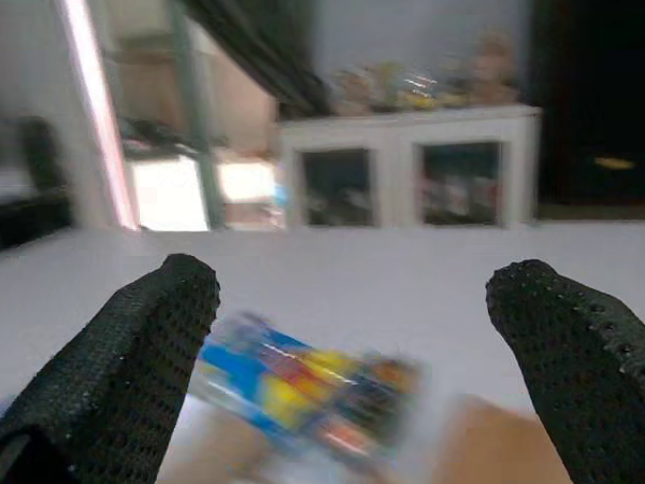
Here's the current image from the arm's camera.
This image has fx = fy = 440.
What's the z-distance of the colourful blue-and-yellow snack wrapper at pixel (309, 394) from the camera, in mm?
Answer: 333
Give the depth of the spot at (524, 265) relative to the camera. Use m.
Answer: 0.095
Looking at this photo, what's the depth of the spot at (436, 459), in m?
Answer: 0.272
